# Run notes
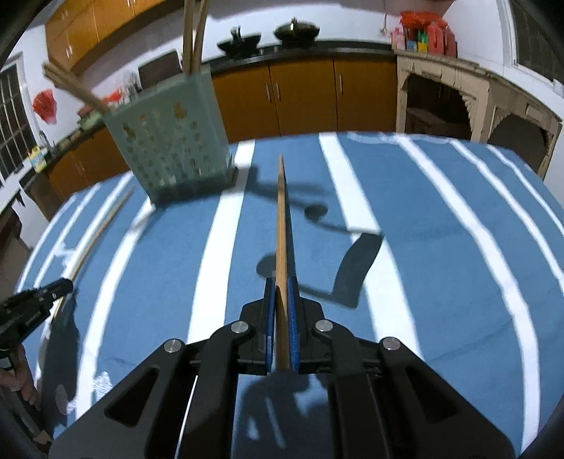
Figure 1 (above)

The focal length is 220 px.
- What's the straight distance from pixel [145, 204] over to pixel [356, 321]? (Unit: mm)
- 303 mm
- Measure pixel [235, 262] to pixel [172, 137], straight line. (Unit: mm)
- 151 mm
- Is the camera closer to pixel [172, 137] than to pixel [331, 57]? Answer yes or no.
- yes
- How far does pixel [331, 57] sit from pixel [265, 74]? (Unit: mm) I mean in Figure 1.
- 397 mm
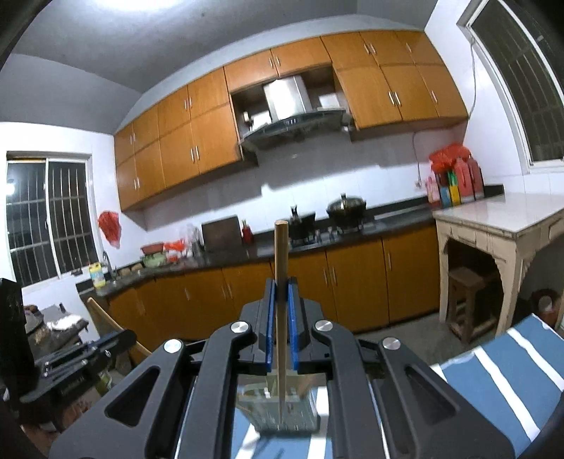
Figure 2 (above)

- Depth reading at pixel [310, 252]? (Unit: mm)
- 1402 mm
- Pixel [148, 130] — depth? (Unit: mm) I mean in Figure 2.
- 1797 mm
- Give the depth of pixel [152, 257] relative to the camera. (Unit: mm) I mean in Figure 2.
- 2034 mm
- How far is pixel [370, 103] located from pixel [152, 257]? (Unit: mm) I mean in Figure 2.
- 2508 mm
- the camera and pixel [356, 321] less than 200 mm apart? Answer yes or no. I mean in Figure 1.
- yes
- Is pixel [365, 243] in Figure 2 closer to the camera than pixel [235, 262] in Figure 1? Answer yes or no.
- no
